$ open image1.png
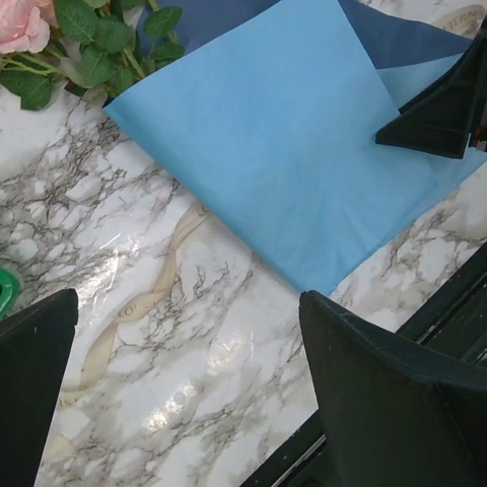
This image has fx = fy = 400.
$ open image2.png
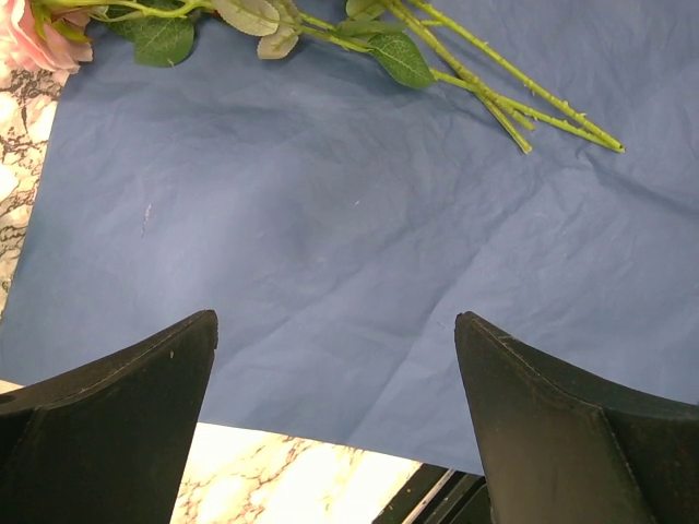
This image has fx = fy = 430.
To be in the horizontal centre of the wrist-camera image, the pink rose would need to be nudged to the right.
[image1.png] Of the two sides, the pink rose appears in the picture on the left.
